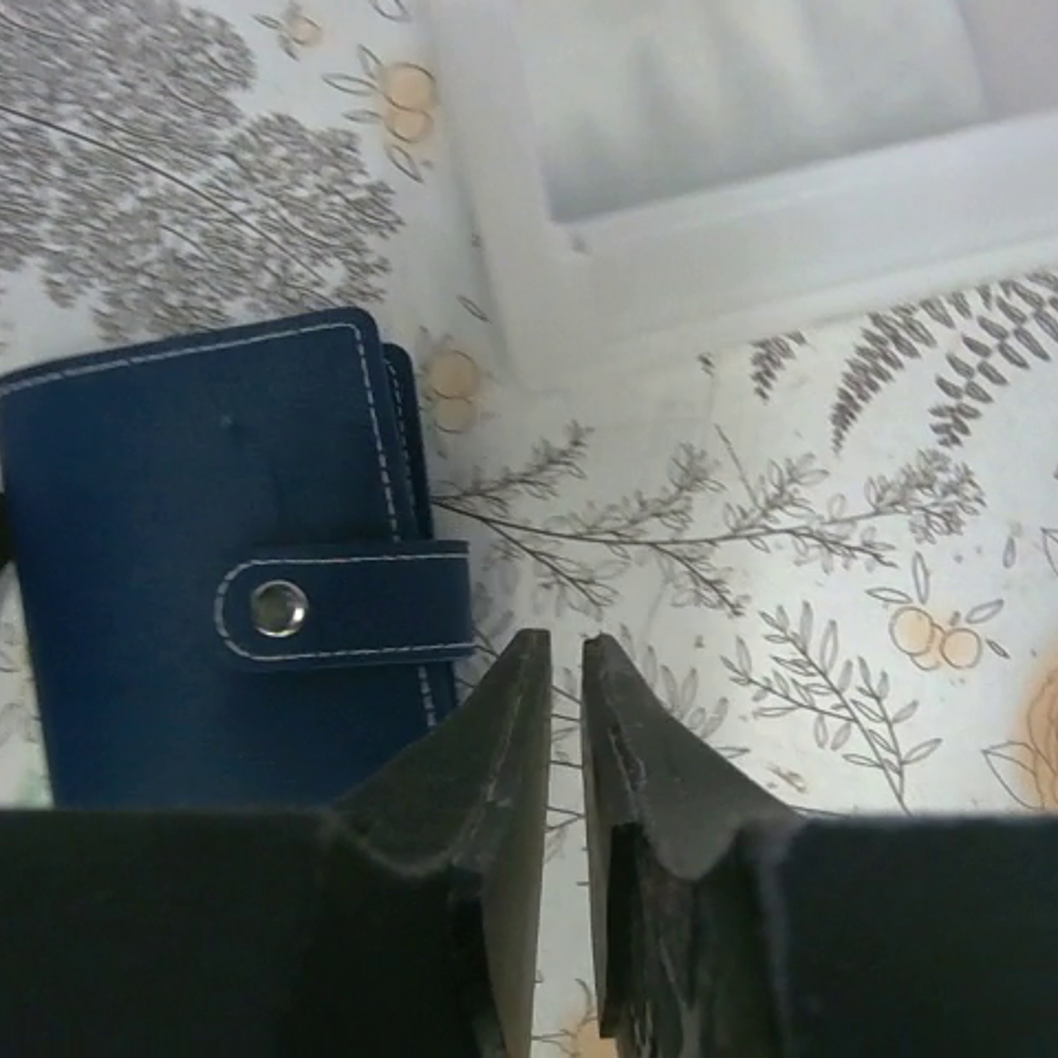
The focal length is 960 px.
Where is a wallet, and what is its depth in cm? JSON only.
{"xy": [245, 585], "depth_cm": 16.2}
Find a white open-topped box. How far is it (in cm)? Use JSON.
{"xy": [713, 159], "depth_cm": 19.2}
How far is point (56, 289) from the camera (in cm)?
18.8
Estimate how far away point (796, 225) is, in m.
0.15
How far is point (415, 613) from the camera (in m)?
0.16
